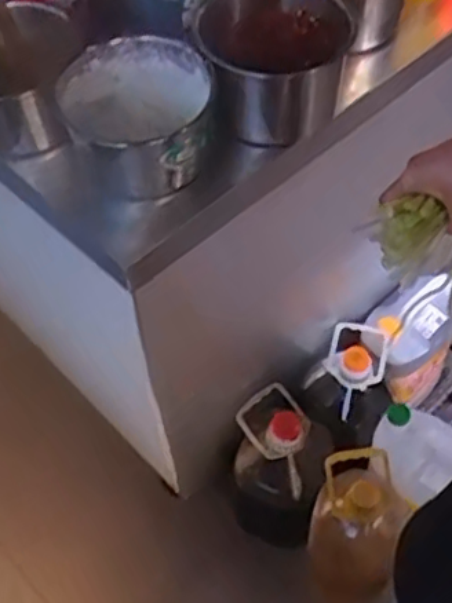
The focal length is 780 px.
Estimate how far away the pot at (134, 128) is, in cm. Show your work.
Endpoints: (134, 35), (134, 200)
Actual size ≈ 17.1 cm
Size in pixels = 200 - 35 = 165 px
Distance = focal length × actual size / size in pixels = 780 × 17.1 / 165 = 80.8 cm
